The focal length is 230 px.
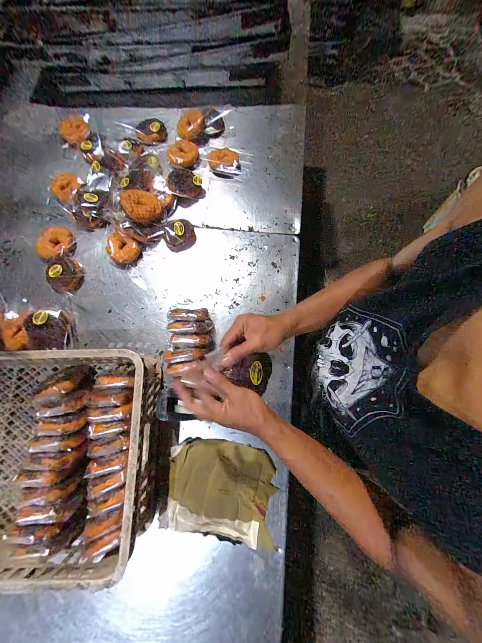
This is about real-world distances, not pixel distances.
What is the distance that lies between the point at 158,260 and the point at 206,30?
2.134ft

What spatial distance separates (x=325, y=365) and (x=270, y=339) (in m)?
0.10

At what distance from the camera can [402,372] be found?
0.799ft

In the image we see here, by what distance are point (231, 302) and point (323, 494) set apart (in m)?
0.47

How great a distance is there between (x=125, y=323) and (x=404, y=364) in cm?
64.5

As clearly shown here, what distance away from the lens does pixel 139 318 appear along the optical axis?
2.143 ft

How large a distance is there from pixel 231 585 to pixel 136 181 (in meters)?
1.08

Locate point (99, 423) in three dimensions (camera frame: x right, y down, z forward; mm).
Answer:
(-308, 221, 499)

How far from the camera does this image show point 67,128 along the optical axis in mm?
786

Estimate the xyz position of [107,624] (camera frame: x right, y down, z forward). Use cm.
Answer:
(-28.3, 64.4, 48.9)

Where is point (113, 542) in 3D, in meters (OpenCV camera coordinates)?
(-0.243, 0.421, 0.438)

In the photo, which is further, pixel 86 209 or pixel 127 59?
pixel 127 59

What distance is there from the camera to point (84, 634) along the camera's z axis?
479 millimetres

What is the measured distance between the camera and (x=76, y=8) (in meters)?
0.64

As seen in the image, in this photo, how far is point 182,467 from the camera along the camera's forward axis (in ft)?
1.78

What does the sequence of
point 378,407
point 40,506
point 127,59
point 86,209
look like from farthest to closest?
1. point 127,59
2. point 86,209
3. point 40,506
4. point 378,407

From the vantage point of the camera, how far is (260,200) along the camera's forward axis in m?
0.74

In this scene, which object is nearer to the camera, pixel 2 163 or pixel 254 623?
pixel 254 623

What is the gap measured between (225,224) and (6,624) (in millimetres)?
1052

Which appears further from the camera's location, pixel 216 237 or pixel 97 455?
pixel 216 237

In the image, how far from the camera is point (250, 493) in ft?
1.76

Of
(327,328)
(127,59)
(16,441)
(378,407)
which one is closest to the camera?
(378,407)

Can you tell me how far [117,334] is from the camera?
0.64 meters
